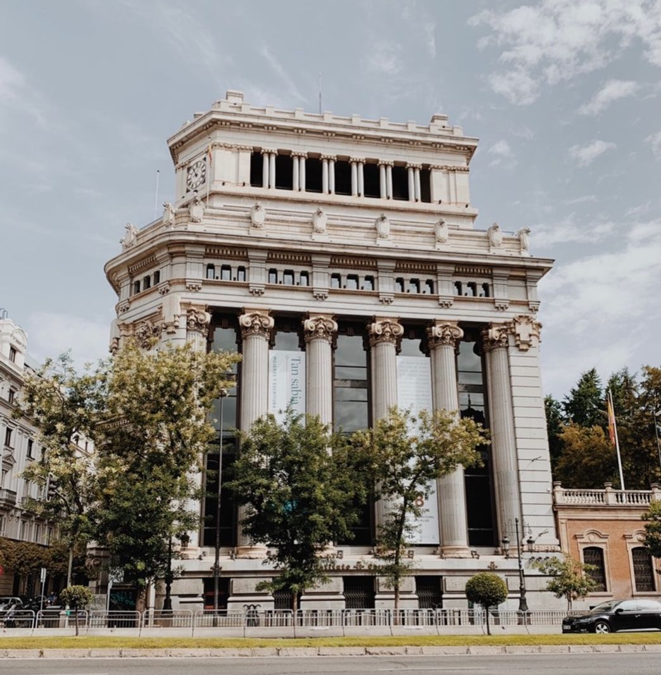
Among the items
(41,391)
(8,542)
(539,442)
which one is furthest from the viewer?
(8,542)

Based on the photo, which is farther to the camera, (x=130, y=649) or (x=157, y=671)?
(x=130, y=649)

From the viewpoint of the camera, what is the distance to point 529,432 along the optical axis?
5184 cm

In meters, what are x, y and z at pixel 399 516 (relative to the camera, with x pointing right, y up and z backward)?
(3.72, -9.70, -42.84)

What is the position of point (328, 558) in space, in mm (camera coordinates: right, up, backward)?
(-117, -11674, -41688)

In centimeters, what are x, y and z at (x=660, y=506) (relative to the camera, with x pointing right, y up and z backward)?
(2032, -1044, -4872)

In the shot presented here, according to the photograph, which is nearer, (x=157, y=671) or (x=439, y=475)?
(x=157, y=671)

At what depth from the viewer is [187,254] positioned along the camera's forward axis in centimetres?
5119

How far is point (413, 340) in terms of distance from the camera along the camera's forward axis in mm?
54219

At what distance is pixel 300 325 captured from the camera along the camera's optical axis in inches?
2082

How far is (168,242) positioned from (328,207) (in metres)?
14.4

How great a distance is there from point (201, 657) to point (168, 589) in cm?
1796

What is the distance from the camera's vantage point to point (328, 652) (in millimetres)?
24578

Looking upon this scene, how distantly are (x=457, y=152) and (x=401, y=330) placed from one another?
65.0 ft

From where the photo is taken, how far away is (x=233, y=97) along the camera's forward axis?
63.4m

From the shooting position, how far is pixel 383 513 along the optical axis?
48688 millimetres

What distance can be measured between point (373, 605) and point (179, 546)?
470 inches

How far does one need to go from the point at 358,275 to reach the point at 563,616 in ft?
80.9

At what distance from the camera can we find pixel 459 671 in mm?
19016

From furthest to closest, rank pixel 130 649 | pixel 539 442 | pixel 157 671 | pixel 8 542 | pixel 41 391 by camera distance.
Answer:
pixel 8 542
pixel 539 442
pixel 41 391
pixel 130 649
pixel 157 671

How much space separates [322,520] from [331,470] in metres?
3.26

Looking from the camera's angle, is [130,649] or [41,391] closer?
[130,649]

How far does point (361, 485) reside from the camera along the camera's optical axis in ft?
137
